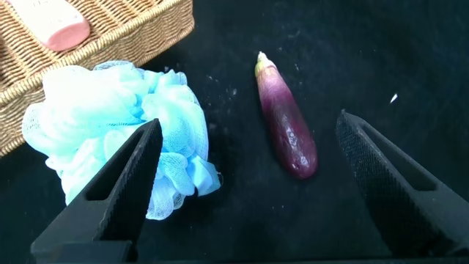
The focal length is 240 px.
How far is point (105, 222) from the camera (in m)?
0.067
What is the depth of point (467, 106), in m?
0.349
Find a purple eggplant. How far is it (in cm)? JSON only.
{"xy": [294, 142], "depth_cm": 25.1}
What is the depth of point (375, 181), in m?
0.090
